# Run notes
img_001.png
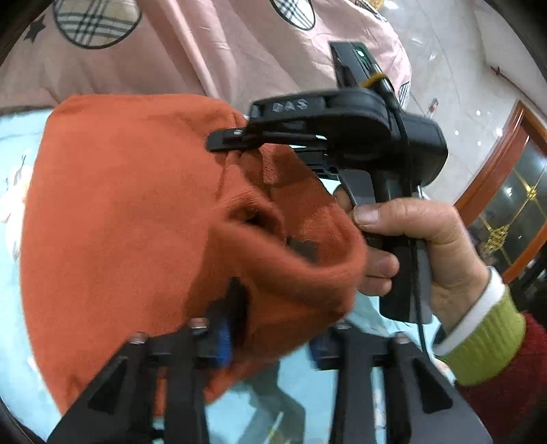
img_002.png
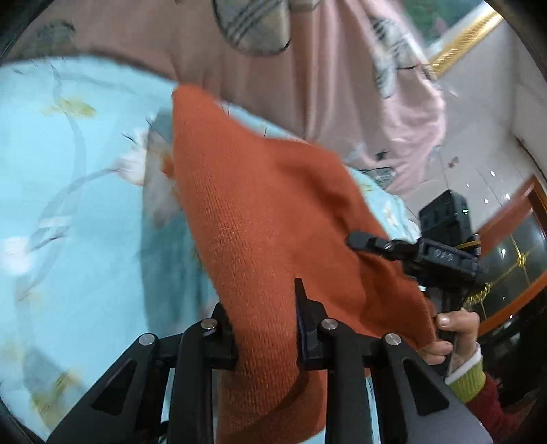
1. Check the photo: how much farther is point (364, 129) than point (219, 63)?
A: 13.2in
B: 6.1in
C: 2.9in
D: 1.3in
B
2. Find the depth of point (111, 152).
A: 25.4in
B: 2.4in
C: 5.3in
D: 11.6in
C
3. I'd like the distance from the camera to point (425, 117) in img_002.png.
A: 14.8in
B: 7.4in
A
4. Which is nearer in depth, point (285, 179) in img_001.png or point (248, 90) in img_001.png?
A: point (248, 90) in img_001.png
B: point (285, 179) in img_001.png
B
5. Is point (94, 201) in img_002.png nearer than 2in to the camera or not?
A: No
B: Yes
A
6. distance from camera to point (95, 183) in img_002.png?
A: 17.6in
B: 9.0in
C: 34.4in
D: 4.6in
D
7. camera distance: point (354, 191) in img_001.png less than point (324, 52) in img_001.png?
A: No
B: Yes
B
